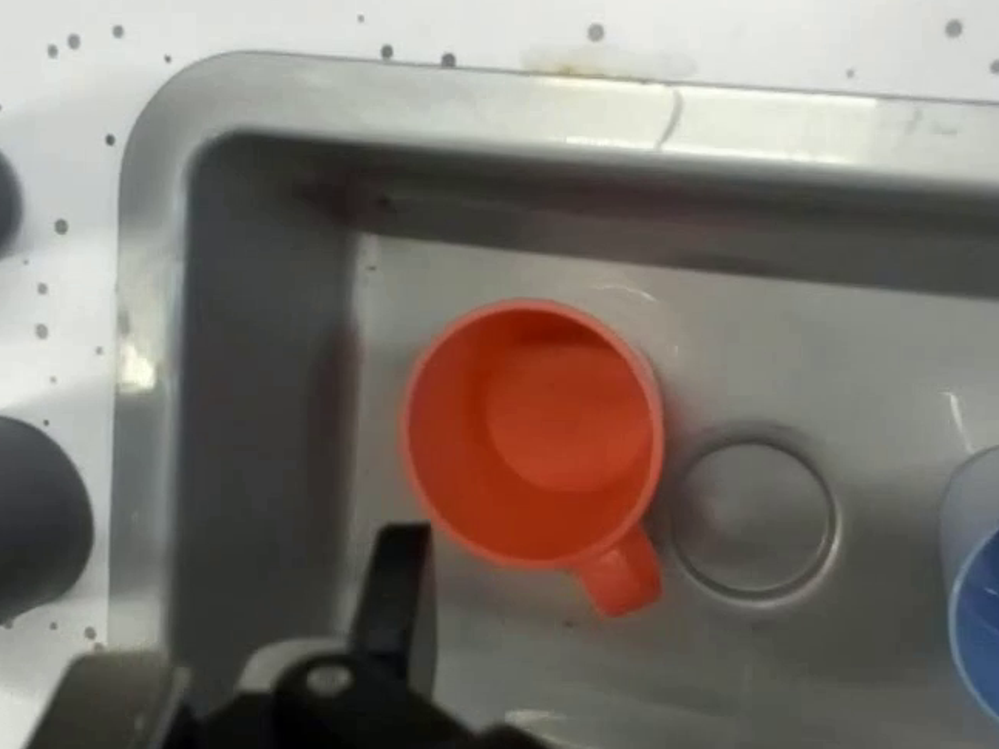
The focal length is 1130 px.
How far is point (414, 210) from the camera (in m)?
0.286
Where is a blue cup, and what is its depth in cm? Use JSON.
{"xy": [976, 511], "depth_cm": 22.2}
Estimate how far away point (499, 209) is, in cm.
27.9
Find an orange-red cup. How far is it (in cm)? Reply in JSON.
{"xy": [530, 399], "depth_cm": 28.3}
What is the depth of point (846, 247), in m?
0.261
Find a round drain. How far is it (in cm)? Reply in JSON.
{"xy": [749, 499], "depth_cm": 27.8}
